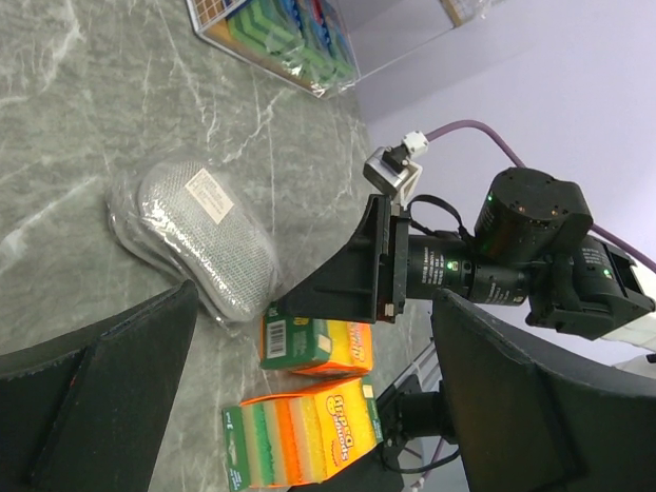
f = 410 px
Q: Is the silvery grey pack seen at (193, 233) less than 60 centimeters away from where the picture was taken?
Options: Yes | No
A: Yes
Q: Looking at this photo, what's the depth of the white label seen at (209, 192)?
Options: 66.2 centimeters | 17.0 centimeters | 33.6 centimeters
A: 33.6 centimeters
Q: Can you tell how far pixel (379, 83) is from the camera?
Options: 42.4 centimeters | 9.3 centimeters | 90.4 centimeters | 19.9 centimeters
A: 90.4 centimeters
